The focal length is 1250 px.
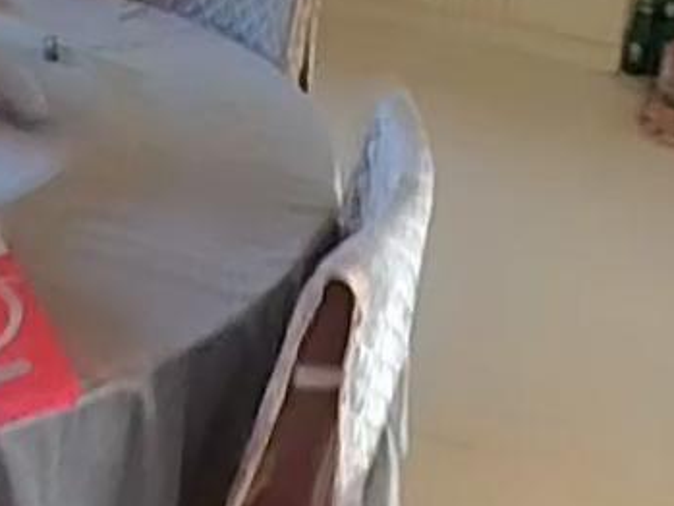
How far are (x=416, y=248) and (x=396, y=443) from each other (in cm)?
26.1

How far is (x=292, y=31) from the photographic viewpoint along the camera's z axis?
2.026m

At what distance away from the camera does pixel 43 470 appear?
3.767 feet

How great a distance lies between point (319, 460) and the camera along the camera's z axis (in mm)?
1285

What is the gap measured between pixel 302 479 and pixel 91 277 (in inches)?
11.79

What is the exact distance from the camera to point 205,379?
1270mm

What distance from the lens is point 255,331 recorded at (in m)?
1.332

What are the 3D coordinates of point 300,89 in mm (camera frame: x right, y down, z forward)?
(-59, -261, 1996)

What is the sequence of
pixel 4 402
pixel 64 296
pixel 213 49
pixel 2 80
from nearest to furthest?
pixel 4 402, pixel 64 296, pixel 2 80, pixel 213 49

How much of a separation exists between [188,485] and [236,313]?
0.181m

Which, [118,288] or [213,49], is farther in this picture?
[213,49]

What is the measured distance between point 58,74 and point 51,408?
766 mm

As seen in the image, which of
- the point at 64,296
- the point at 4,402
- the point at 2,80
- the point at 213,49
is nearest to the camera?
the point at 4,402

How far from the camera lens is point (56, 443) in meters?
1.145

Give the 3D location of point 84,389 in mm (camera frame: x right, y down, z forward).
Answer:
(-233, 126, 1147)

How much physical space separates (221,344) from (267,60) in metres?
0.917

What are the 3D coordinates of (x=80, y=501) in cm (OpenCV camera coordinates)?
(-24.6, 23.7, 119.4)

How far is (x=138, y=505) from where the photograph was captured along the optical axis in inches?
48.59

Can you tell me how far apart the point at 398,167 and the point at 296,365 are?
272 mm

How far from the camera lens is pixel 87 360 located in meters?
1.171

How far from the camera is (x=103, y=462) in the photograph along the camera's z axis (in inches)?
47.02

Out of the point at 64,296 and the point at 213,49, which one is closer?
the point at 64,296
